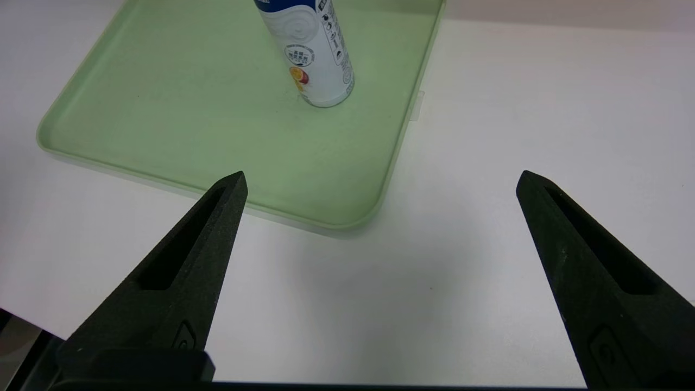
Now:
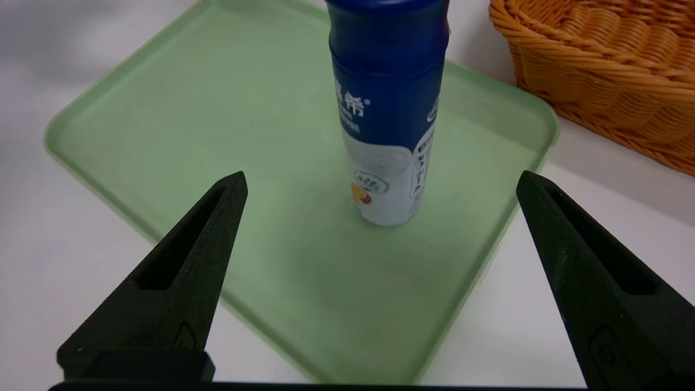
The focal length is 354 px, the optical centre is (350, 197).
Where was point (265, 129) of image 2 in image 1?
[217, 72]
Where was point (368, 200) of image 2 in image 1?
[306, 78]
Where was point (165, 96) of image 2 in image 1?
[126, 77]
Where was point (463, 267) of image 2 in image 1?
[400, 113]
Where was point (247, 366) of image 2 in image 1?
[256, 236]
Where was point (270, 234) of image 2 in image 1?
[245, 143]
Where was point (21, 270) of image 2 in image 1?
[58, 239]
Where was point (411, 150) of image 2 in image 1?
[313, 7]
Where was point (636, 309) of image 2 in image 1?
on the gripper
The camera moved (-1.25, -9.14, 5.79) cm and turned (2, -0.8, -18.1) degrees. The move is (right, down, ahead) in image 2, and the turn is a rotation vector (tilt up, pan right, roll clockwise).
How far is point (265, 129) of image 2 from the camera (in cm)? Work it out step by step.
Same point in image 1: (217, 72)
Lens distortion: small
Without the rotation = (217, 72) rotated by (-2, 0.8, 18.1) degrees = (267, 52)
Disparity in y = 52 - 129 = -77 px
Pixels from centre = 52 - 197 = -145 px
Depth = (focal length · move down - pixels from centre · move ahead) / disparity = (354 · (-9.14) - (-145) · 5.79) / (-77) = (-3235.56 - (-839.55)) / (-77) = -2396.01 / (-77) = 31.1 cm
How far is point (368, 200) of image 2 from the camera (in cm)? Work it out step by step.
Same point in image 1: (306, 78)
Lens distortion: small
Without the rotation = (306, 78) rotated by (-2, 0.8, 18.1) degrees = (348, 85)
Disparity in y = 85 - 200 = -115 px
Pixels from centre = 85 - 197 = -112 px
Depth = (focal length · move down - pixels from centre · move ahead) / disparity = (354 · (-9.14) - (-112) · 5.79) / (-115) = (-3235.56 - (-648.48)) / (-115) = -2587.08 / (-115) = 22.5 cm
